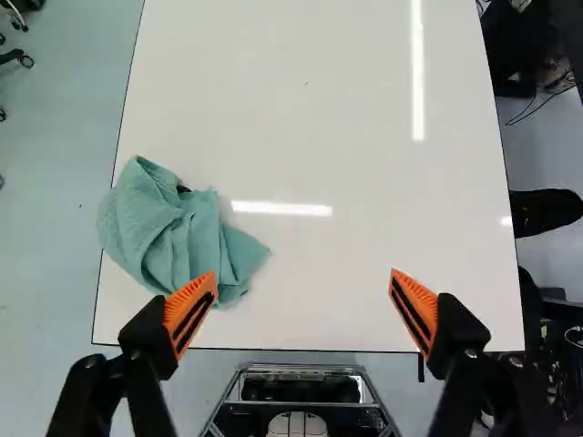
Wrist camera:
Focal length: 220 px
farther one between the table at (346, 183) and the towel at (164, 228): The table.
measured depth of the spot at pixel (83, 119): 118.9 cm.
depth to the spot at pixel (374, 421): 66.2 cm.
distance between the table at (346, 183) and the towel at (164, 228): 24.7 cm.
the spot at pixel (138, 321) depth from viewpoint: 11.1 cm.
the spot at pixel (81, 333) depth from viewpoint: 104.0 cm.
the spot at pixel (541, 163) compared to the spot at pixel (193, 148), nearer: The spot at pixel (193, 148).
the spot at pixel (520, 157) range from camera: 114.2 cm.
